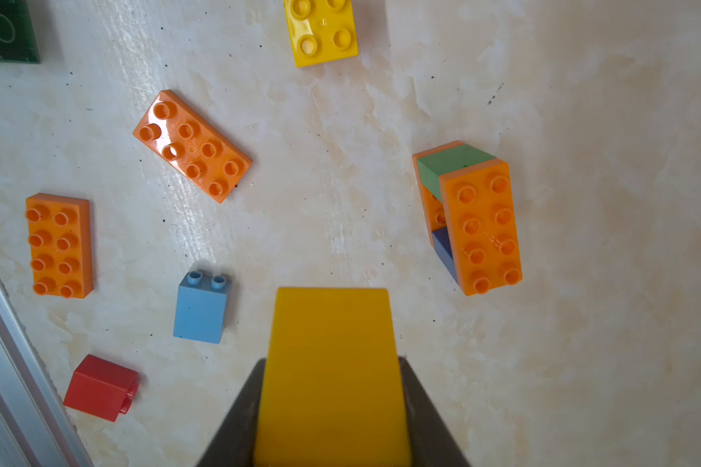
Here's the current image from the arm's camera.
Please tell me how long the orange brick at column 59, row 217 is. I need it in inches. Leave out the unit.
2.5
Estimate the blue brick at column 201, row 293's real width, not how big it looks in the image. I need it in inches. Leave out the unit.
1.3
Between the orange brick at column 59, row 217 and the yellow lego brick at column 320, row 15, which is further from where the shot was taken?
orange brick
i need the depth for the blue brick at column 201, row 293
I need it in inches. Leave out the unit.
8.7
